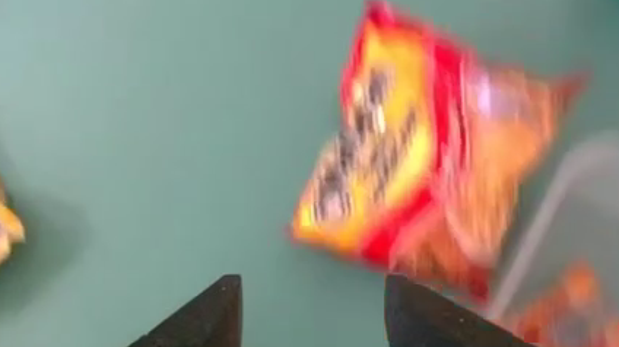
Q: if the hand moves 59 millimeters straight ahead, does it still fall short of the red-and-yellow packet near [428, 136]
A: Yes
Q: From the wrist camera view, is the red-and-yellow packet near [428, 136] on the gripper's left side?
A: No
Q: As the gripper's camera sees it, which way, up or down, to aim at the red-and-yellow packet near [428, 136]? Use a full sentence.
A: Judging by the wrist camera, the tool tip reaches alignment with the red-and-yellow packet near [428, 136] by moving up.
